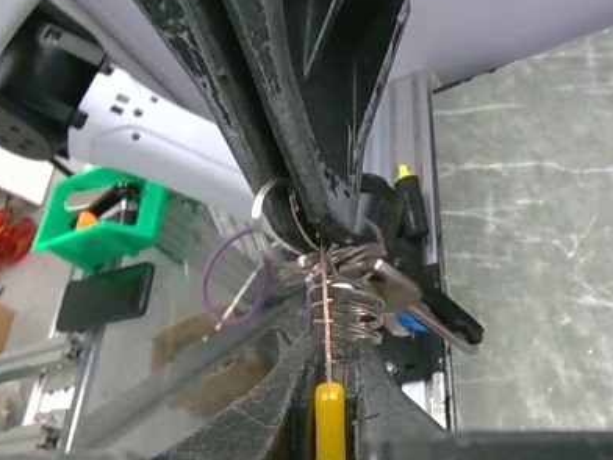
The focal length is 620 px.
Prompt: What depth does the camera see point column 86, row 271 at?
Response: 914 millimetres.

Prompt: Tell me how far it is between point column 225, row 75 and point column 141, row 346.
Response: 701 millimetres.

Prompt: Need the farther of point column 141, row 346 and point column 225, row 75 from the camera.
Response: Point column 141, row 346.

Prompt: Can you tell me whether point column 129, row 193 or point column 14, row 307 is closer to the camera?
Response: Point column 129, row 193.

Prompt: Kindly provide the distance between point column 129, row 193 and point column 86, row 271.
Response: 145 millimetres.

Prompt: what is distance of point column 110, row 323 to the camera
Response: 830 millimetres.

Prompt: Where along the depth axis is point column 85, row 100, counting from the camera?
Response: 432 millimetres.

